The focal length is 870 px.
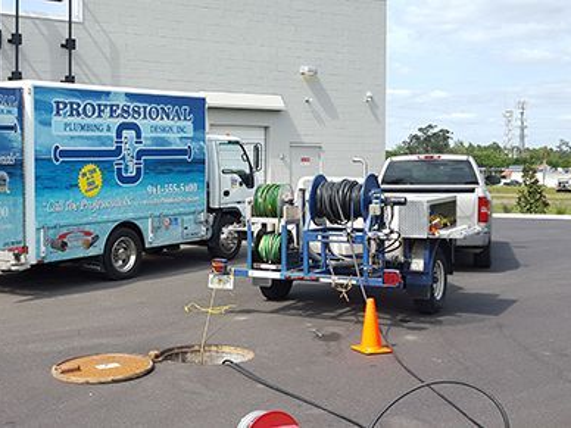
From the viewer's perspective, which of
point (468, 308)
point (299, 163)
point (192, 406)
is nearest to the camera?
point (192, 406)

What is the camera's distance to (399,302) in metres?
11.5

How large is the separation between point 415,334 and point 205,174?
698 cm

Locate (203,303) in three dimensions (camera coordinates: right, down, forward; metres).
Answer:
(-1.07, 1.18, 11.32)

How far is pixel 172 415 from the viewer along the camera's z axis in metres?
6.33

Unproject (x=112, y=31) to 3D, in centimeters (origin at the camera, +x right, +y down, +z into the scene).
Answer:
(-428, -453, 2118)

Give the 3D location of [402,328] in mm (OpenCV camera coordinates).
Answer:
(1296, 1279, 9804)

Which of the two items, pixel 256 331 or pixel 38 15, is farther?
pixel 38 15

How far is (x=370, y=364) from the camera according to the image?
26.6ft

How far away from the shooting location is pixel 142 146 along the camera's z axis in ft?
45.9

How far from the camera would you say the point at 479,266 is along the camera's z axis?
15.8 meters

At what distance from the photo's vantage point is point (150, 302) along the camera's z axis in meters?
11.5

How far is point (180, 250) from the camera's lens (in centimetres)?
1823

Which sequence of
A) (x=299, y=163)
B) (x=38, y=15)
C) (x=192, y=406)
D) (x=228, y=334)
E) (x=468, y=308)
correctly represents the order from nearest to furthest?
1. (x=192, y=406)
2. (x=228, y=334)
3. (x=468, y=308)
4. (x=38, y=15)
5. (x=299, y=163)

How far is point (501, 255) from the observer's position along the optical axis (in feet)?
59.4

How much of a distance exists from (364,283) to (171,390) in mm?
3322

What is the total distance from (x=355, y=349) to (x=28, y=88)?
20.9 feet

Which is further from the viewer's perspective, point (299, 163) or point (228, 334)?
point (299, 163)

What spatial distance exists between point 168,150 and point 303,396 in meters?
8.28

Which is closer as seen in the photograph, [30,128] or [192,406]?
[192,406]

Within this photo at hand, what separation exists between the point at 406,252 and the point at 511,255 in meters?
8.44

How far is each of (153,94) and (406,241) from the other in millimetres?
5748

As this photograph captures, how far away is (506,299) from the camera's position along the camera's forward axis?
12098mm
